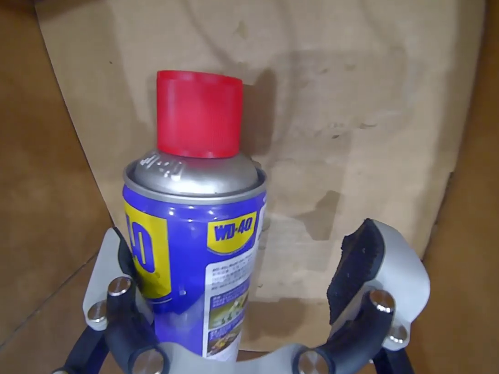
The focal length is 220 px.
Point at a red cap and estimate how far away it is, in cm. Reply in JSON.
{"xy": [199, 114], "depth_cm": 7.3}
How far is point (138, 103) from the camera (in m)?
0.117
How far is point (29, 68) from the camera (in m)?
0.101
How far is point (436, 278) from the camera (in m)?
0.130
